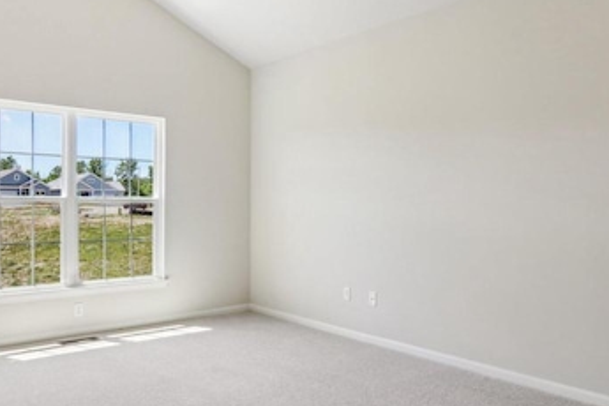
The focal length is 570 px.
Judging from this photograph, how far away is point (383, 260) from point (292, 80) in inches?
81.3

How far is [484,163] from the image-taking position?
13.2ft

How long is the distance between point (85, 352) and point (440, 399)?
108 inches

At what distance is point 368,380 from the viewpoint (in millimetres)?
3840

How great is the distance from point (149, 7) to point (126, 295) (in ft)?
9.02

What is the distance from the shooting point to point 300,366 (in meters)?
4.14

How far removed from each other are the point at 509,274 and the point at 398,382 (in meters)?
1.04

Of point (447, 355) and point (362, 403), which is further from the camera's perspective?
point (447, 355)

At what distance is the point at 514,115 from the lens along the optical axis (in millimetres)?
3846

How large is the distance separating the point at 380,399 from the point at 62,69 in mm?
3733

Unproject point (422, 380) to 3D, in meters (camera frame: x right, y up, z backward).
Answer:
(0.79, -1.20, -3.85)

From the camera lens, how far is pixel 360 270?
194 inches

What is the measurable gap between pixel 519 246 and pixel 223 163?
10.5ft

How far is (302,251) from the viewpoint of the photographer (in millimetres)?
5514

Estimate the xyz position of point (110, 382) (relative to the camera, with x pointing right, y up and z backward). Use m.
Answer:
(-1.29, -1.19, -3.72)

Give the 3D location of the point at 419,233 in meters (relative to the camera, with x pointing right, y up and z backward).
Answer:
(0.89, -0.24, -4.44)

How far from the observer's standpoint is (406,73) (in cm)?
453

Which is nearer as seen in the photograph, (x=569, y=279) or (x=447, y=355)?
(x=569, y=279)

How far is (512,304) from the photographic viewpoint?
12.7 feet

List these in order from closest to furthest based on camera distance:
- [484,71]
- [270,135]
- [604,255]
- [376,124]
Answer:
[604,255]
[484,71]
[376,124]
[270,135]

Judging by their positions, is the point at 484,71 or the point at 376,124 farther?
the point at 376,124

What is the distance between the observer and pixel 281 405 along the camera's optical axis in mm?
3362

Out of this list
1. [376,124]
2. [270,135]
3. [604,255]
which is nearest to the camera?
[604,255]
